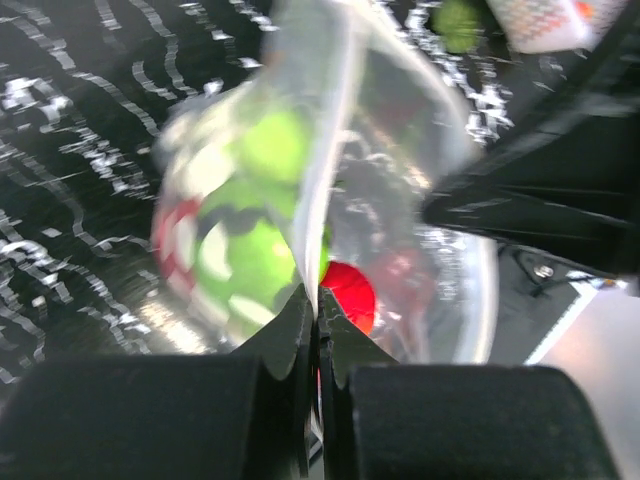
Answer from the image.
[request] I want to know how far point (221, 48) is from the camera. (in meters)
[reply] 0.348
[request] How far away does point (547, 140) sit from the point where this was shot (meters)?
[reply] 0.125
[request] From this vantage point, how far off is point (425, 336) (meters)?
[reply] 0.412
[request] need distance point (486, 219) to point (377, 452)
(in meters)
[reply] 0.148
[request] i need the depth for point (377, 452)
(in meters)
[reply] 0.030
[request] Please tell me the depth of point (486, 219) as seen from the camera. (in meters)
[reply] 0.161
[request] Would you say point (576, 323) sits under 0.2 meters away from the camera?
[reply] no
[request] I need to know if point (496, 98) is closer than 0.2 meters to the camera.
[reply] no
